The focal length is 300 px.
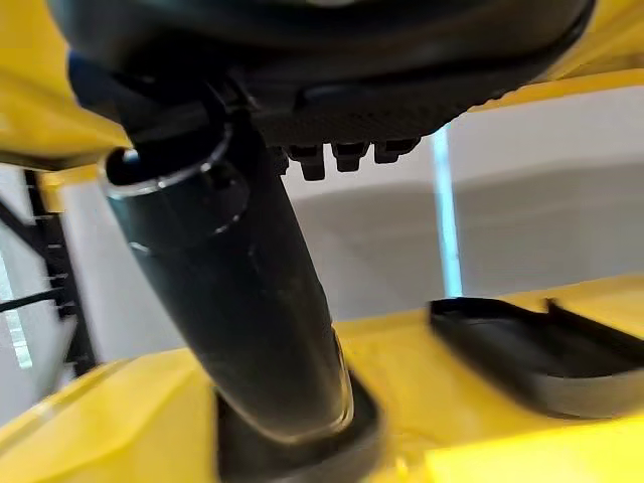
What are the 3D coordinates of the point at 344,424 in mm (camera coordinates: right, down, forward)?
(8, 55, 95)

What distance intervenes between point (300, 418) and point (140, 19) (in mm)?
88

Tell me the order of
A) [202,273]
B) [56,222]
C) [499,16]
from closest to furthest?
[499,16] < [202,273] < [56,222]

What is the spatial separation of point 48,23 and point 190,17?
0.26m

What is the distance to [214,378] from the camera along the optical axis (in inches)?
3.01

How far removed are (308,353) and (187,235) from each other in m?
0.04

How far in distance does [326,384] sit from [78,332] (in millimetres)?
748

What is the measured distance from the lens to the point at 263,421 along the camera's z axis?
0.08 meters

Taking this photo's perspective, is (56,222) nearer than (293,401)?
No

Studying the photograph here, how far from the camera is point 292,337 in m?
0.07

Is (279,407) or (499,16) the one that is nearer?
(499,16)

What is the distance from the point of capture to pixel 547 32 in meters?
0.04

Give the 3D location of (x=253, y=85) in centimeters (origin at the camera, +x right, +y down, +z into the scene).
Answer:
(-1.1, -2.8, 5.2)

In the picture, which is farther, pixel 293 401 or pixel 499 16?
pixel 293 401

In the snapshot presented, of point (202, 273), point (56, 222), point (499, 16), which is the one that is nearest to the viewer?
point (499, 16)

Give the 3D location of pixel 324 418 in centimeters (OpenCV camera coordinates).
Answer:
(0.1, 4.7, 8.4)

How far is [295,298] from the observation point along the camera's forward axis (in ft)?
0.23

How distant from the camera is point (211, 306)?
0.205ft

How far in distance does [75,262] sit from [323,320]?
2.535 ft

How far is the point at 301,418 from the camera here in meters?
0.08

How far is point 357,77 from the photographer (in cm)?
4.9

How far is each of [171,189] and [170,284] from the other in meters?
0.02

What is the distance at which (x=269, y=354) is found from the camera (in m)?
0.07
